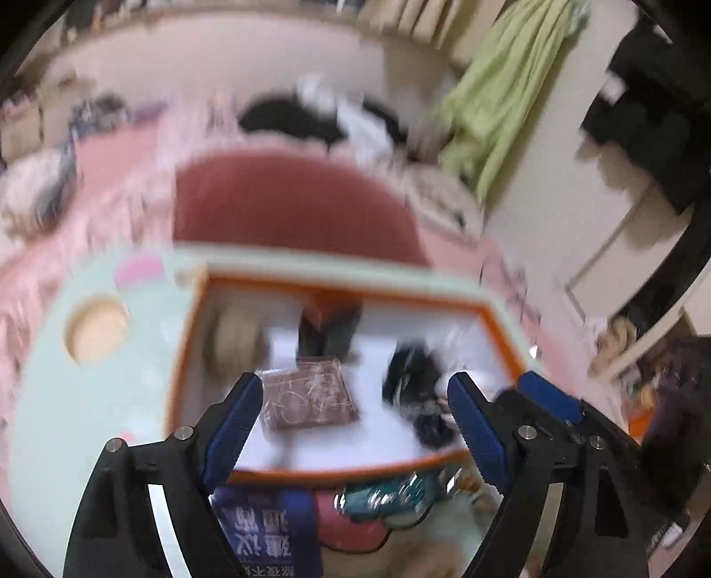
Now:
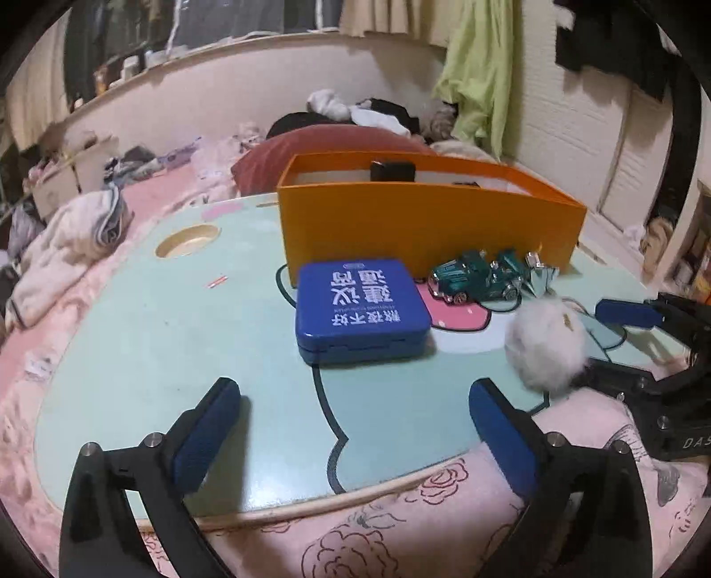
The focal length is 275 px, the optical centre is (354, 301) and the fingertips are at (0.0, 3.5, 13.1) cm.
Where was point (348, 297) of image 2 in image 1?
[250, 546]
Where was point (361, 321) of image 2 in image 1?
[261, 574]
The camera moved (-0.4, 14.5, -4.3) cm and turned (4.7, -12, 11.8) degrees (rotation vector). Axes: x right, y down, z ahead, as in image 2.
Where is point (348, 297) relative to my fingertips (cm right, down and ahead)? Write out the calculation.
In image 1: (250, 546)
Lens distortion: too large to triangulate
Depth ~ 13.1 cm
Right of the camera = (x - centre x) * depth / focal length = (348 - 354) * 13.1 / 275 = -0.3 cm
Down from the camera = (y - centre y) * depth / focal length = (297 - 301) * 13.1 / 275 = -0.2 cm
From the fingertips = (right, down, depth) - fingertips = (-0.3, -0.2, 13.1) - (0.0, 3.5, 13.1) = (-0.3, -3.7, 0.0) cm
Between the fingers? no
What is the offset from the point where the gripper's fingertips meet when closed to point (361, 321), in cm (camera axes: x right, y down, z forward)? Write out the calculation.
In image 1: (261, 574)
Lens distortion: too large to triangulate
Depth ~ 11.9 cm
Right of the camera = (x - centre x) * depth / focal length = (361 - 354) * 11.9 / 275 = 0.3 cm
Down from the camera = (y - centre y) * depth / focal length = (321 - 301) * 11.9 / 275 = 0.9 cm
From the fingertips = (right, down, depth) - fingertips = (0.3, 0.9, 11.9) - (0.0, 3.5, 13.1) = (0.3, -2.6, -1.2) cm
Between the fingers? no
